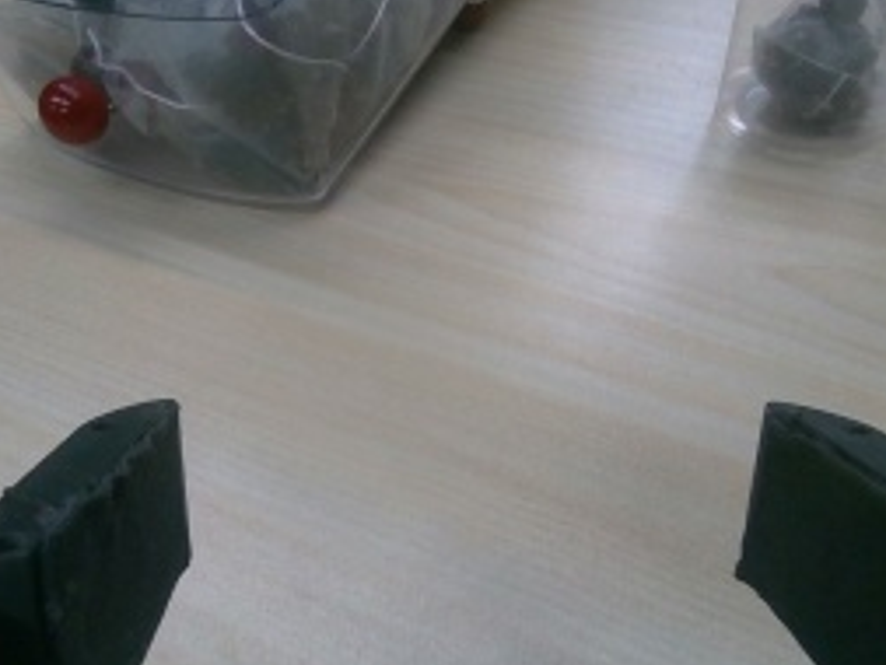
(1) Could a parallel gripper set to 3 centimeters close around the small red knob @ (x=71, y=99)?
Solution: yes
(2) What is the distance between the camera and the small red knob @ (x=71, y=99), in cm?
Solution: approximately 19.4 centimeters
